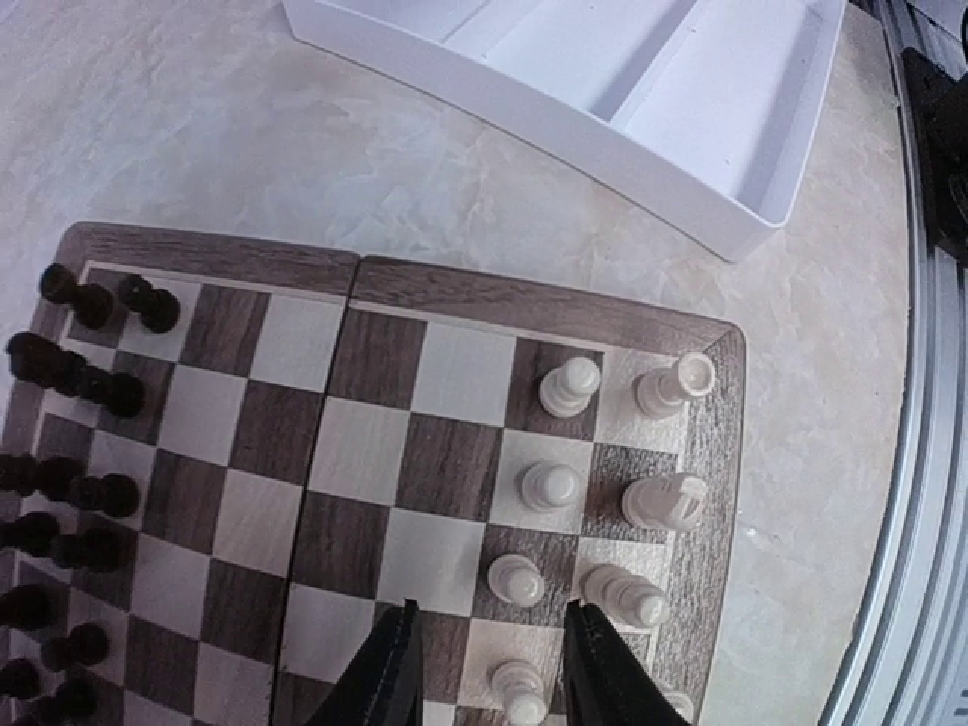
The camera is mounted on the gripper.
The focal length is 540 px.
The TCP reaches the cream pawn at (519,691) after a tool-frame translation of 0 inches right, 2 inches down and 1 inch forward.
